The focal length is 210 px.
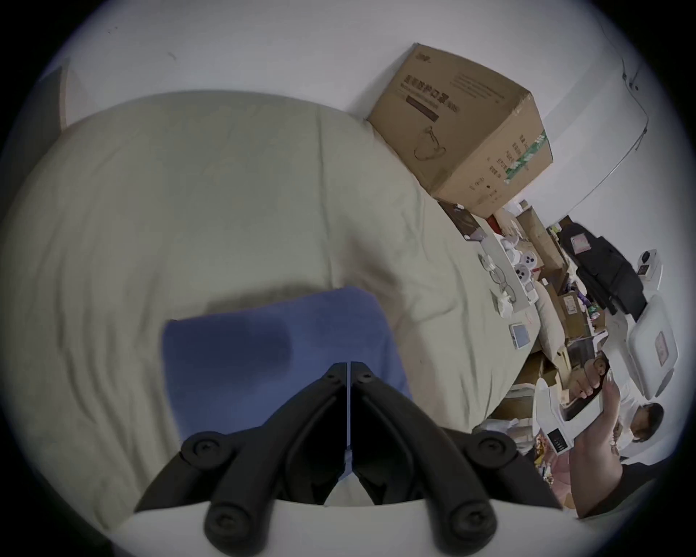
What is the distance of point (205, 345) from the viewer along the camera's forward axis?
140mm

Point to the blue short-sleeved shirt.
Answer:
(263,339)

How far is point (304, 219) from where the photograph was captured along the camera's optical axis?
29.5 centimetres

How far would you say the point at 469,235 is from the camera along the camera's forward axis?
1.924 ft

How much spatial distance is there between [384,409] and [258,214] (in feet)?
0.910

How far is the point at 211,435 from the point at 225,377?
0.106m

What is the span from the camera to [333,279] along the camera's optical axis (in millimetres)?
266

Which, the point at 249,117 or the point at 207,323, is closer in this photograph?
the point at 207,323

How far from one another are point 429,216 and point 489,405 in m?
0.466

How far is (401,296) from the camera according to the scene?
0.307m

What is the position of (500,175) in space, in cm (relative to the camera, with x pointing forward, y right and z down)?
(56.5, 56.3, -38.5)

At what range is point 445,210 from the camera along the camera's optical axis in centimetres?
59.9

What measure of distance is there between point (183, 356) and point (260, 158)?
0.357 metres

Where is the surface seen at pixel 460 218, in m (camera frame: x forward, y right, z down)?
(0.631, 0.390, -0.212)

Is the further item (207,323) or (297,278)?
(297,278)

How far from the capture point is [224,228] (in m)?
0.228

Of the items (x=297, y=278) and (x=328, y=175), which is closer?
(x=297, y=278)

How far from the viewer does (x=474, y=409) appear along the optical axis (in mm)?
264
